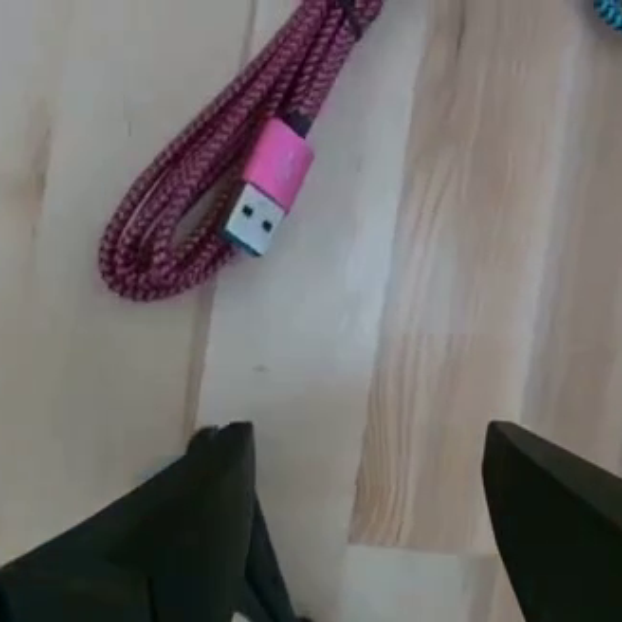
### From this photo, how wide is the connector at column 281, row 158?
approximately 0.5 in

### The connector at column 281, row 158 is how far from the camera?
approximately 5.3 in

### How long would the connector at column 281, row 158 be if I held it up to a ruler?
approximately 1.1 in

